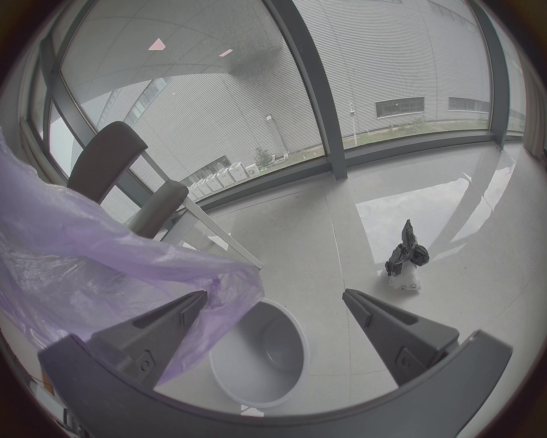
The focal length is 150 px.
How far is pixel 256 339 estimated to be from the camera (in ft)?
1.29

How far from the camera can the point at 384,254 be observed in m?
0.43

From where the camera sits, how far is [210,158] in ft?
2.82

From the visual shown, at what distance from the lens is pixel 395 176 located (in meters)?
0.57

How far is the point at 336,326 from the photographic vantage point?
37.2 cm

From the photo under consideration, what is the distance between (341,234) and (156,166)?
2.747 ft

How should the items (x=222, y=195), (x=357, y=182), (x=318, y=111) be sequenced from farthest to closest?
1. (x=222, y=195)
2. (x=357, y=182)
3. (x=318, y=111)

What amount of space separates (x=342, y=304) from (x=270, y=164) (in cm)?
80.4

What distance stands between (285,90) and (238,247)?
715 millimetres

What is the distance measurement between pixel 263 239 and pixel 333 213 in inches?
13.52

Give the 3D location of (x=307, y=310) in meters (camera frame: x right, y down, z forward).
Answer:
(0.115, 0.301, 0.440)

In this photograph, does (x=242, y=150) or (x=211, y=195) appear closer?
(x=242, y=150)

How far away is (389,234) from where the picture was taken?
0.46 meters

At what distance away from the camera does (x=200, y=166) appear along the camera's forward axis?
35.70 inches

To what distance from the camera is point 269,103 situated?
603 millimetres

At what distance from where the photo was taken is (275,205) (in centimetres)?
81.7

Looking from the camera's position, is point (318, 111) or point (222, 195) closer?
point (318, 111)

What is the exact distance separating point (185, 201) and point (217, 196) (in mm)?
760

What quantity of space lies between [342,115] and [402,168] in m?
0.40

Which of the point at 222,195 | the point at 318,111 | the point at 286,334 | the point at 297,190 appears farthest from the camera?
the point at 222,195

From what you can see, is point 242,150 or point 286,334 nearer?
point 286,334

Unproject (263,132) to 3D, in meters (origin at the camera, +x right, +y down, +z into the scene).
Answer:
(-0.048, -0.466, 0.724)

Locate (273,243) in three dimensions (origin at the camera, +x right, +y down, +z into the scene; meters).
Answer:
(0.002, 0.108, 0.667)
